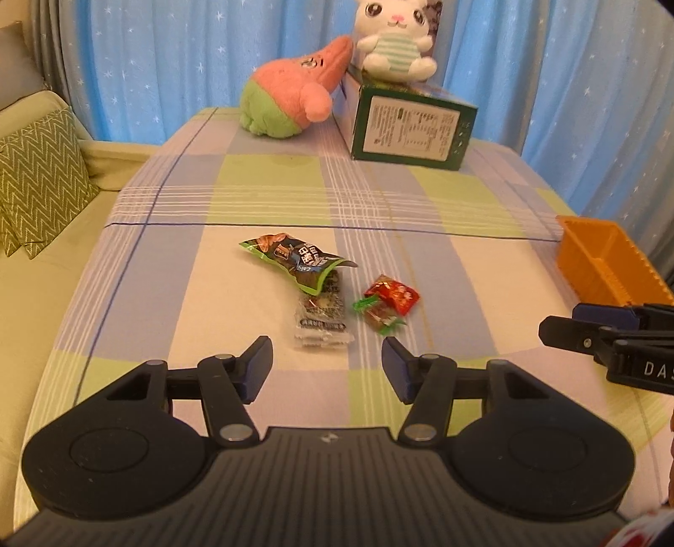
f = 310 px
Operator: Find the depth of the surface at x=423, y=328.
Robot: 27.6 cm
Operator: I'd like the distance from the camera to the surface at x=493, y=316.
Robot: 29.5 cm
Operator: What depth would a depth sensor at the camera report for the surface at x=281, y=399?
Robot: 21.6 cm
